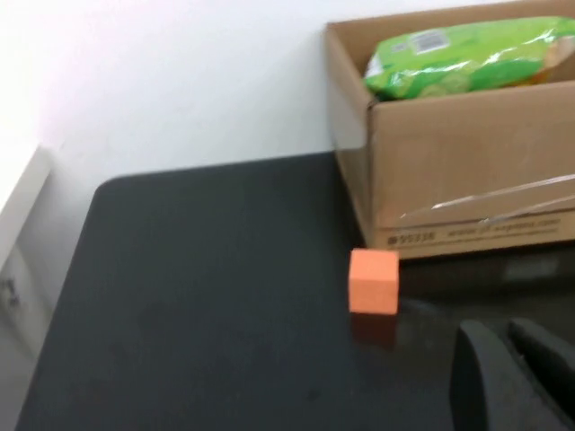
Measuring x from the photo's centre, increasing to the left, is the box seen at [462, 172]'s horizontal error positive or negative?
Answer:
Negative.
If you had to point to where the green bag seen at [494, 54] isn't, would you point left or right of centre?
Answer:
Left.
